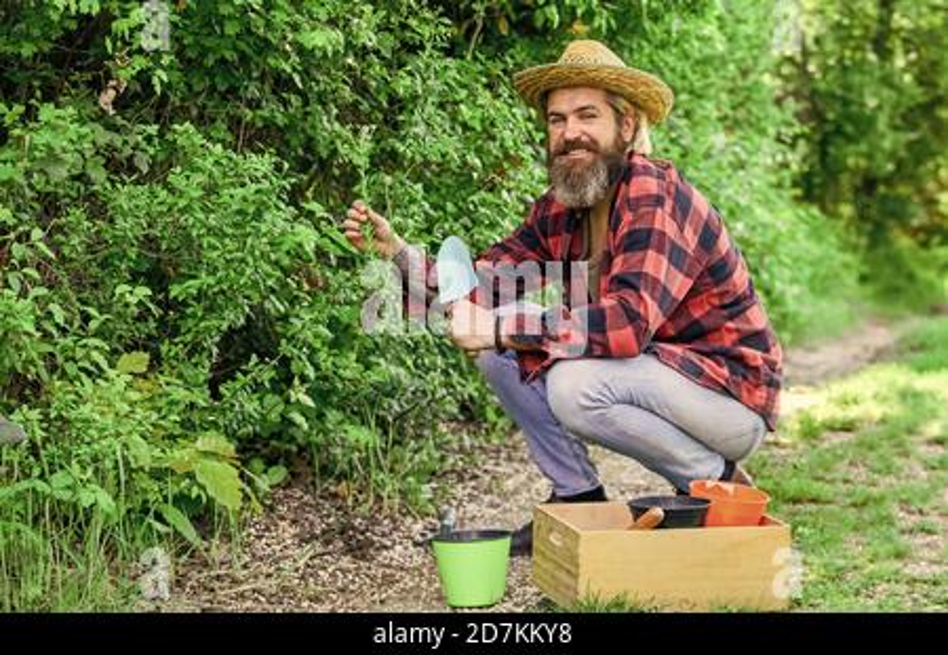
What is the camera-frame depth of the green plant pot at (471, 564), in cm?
386.7
